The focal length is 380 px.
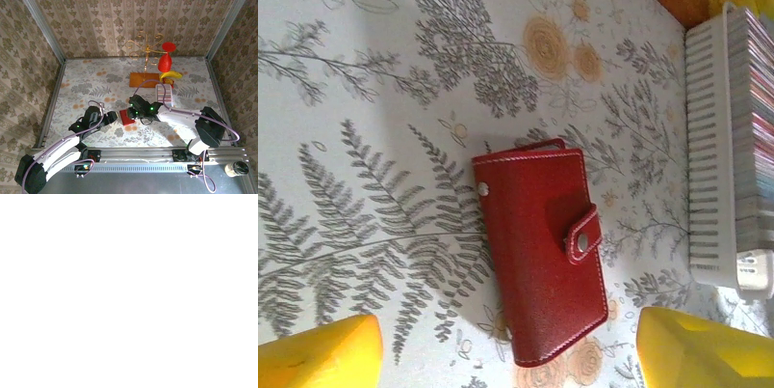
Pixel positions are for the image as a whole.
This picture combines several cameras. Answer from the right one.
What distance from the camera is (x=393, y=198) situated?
161mm

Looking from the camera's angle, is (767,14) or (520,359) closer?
(520,359)

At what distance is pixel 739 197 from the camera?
0.316m

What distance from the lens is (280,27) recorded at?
0.448ft

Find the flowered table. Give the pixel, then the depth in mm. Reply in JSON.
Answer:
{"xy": [307, 152], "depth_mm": 139}

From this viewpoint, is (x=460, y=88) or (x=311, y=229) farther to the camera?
(x=460, y=88)

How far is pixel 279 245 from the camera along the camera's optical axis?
13.1 centimetres

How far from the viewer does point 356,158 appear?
0.499 feet

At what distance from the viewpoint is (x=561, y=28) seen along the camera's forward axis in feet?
0.818

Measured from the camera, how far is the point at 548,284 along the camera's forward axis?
7.45 inches

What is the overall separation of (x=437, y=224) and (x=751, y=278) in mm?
341

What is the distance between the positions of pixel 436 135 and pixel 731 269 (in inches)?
10.46

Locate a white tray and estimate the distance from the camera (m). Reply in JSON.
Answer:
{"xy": [710, 152], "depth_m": 0.339}

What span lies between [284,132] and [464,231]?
88mm

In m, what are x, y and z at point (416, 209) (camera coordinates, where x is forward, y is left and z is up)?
(0.168, 0.045, -0.007)

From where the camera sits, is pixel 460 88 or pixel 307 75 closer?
pixel 307 75

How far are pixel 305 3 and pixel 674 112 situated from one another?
30.9 centimetres

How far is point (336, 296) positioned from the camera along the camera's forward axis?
0.466 feet

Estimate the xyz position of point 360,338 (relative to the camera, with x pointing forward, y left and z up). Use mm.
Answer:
(82, 35, -32)
